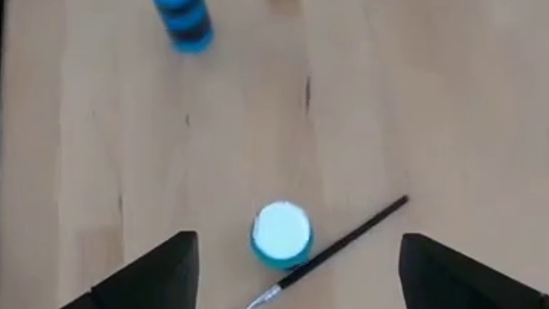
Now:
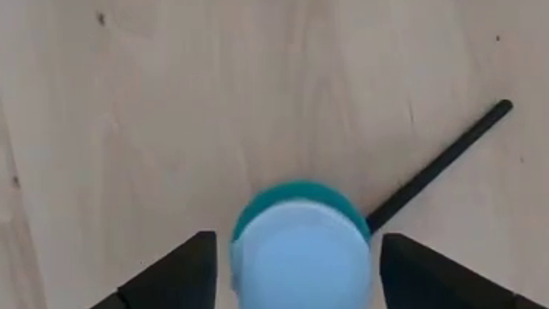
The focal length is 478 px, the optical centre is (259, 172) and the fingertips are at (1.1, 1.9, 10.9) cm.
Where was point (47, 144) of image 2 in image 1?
[142, 182]
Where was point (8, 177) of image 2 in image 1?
[116, 199]
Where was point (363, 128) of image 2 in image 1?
[325, 196]
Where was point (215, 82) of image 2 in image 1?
[243, 161]
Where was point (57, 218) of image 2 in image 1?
[141, 227]
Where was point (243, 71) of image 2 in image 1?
[260, 157]
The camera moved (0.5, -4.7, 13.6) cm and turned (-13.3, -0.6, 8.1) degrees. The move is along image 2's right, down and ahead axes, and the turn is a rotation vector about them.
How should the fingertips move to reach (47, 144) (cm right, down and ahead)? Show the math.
Match in image 1: (142, 182)
Lens distortion: small
With the camera's turn undone = (142, 182) rotated by (13.3, 0.6, -8.1) degrees = (140, 87)
Disparity in x = 140 − 47 = 93 px
Pixels from centre = 140 − 259 = -119 px
Depth = (focal length × move right − pixels from centre × move ahead) ÷ disparity = (478 × 0.5 − (-119) × 13.6) ÷ 93 = (239 − (-1618.4)) ÷ 93 = 1857.4 ÷ 93 = 20.0 cm
Right of the camera = (x − centre x) × depth ÷ focal length = (47 − 259) × 20.0 ÷ 478 = -8.9 cm
Down from the camera = (y − centre y) × depth ÷ focal length = (144 − 172) × 20.0 ÷ 478 = -1.2 cm
From the fingertips = (right, down, depth) − fingertips = (-8.9, -1.2, 20.0) − (1.1, 1.9, 10.9) = (-10.0, -3.1, 9.1) cm
If I closed now, would that point be between the fingertips? no
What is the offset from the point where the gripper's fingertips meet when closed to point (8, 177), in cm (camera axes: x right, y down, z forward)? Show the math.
Match in image 1: (116, 199)
Lens distortion: small
With the camera's turn undone = (116, 199) rotated by (13.3, 0.6, -8.1) degrees = (118, 107)
Disparity in x = 118 − 8 = 110 px
Pixels from centre = 118 − 259 = -141 px
Depth = (focal length × move right − pixels from centre × move ahead) ÷ disparity = (478 × 0.5 − (-141) × 13.6) ÷ 110 = (239 − (-1917.6)) ÷ 110 = 2156.6 ÷ 110 = 19.6 cm
Right of the camera = (x − centre x) × depth ÷ focal length = (8 − 259) × 19.6 ÷ 478 = -10.3 cm
Down from the camera = (y − centre y) × depth ÷ focal length = (177 − 172) × 19.6 ÷ 478 = 0.2 cm
From the fingertips = (right, down, depth) − fingertips = (-10.3, 0.2, 19.6) − (1.1, 1.9, 10.9) = (-11.4, -1.7, 8.7) cm
If I closed now, would that point be between the fingertips? no
